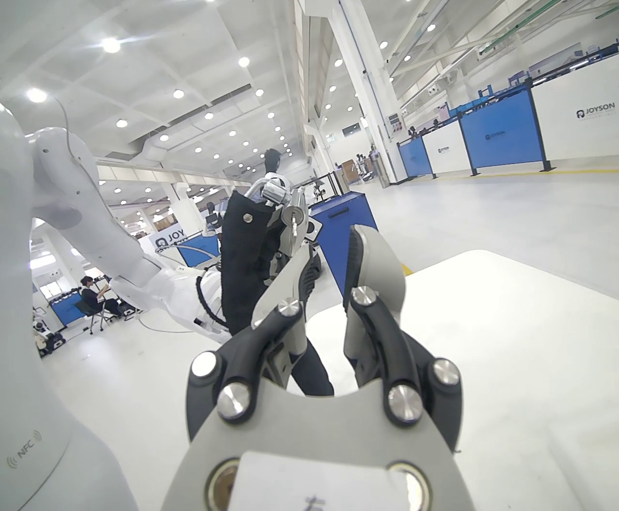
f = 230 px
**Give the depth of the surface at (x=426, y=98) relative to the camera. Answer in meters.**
5.59 m.

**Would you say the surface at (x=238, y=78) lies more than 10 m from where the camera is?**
No.

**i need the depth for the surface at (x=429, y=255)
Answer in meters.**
2.08 m.

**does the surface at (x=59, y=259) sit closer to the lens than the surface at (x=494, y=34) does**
No.

